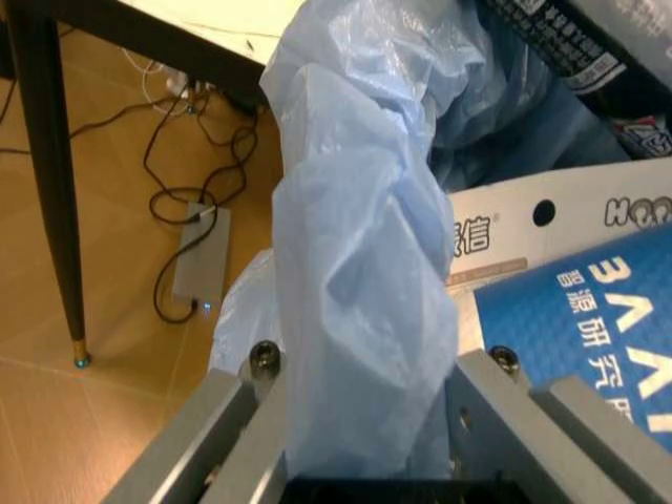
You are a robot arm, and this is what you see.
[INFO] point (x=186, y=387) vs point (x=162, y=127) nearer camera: point (x=186, y=387)
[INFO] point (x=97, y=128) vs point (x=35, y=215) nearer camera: point (x=35, y=215)
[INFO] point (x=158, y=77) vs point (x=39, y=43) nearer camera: point (x=39, y=43)
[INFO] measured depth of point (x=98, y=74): 1233 mm
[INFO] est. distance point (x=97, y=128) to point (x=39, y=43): 916 mm
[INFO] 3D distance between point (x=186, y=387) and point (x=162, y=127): 723 mm
